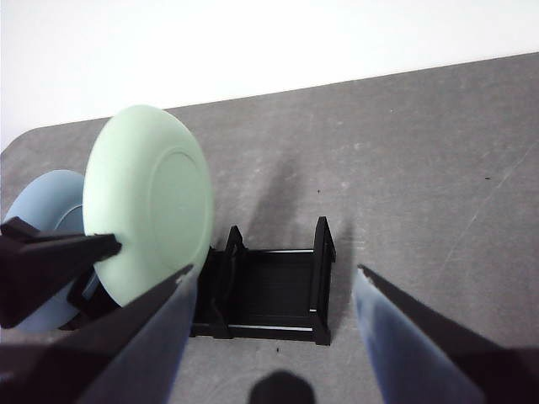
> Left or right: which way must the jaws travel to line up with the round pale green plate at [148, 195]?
left
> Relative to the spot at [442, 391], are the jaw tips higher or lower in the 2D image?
higher
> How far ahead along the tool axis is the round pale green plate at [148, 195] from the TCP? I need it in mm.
around 186 mm
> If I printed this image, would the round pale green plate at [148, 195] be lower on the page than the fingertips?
no
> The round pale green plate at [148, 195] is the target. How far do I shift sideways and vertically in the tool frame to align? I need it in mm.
107 mm left, then 40 mm down
